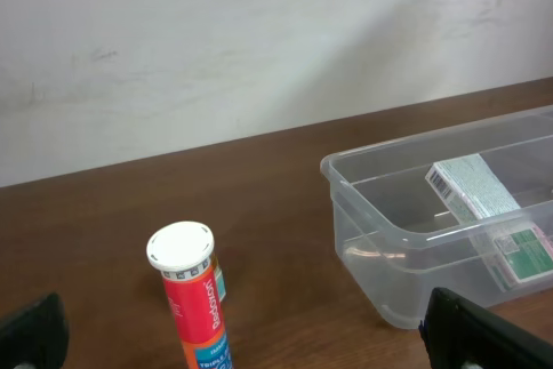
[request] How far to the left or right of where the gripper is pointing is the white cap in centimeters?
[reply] left by 3.3 centimeters
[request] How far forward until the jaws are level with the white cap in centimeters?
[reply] about 7.9 centimeters
